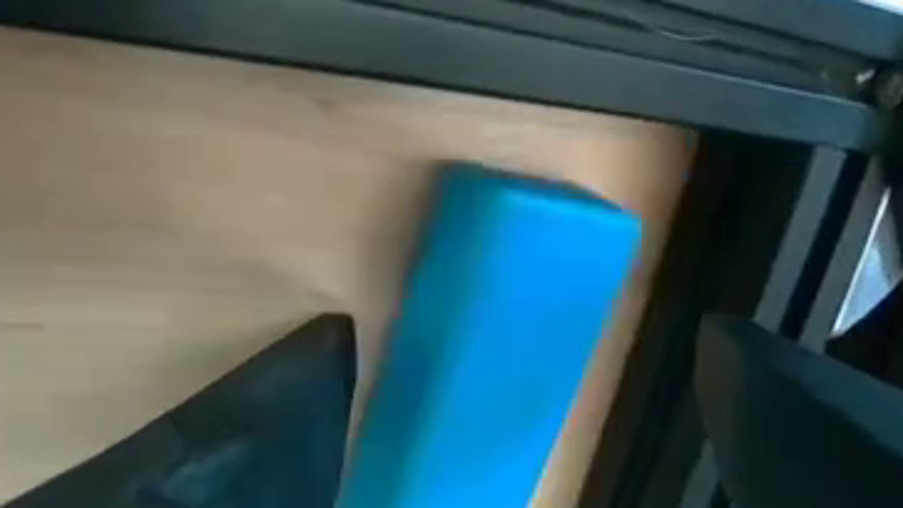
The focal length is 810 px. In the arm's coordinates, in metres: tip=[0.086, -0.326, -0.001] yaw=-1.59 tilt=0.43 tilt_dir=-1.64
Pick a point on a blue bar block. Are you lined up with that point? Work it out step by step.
Blue bar block: pixel (476, 412)
Spot straight below the gripper: (516, 358)
Gap right in the image: about -0.008 m
Gap up in the image: about -0.004 m
Image right, in the arm's axes = (cos(yaw), sin(yaw)) = (cos(-1.59), sin(-1.59)) = (-0.019, -1.000)
Image up, in the arm's axes = (-sin(yaw), cos(yaw)) = (1.000, -0.019)
Move = gap right * image right + gap up * image up = -0.008 * (-0.019, -1.000) + (-0.004) * (1.000, -0.019) = (-0.004, 0.008) m
New position = tip + move = (0.086, -0.326) + (-0.004, 0.008) = (0.082, -0.318) m
Length of the move = sqrt((-0.004)^2 + 0.008^2) = 0.009 m
Lined up (within 0.02 m)? 0.009 < 0.02, so yes
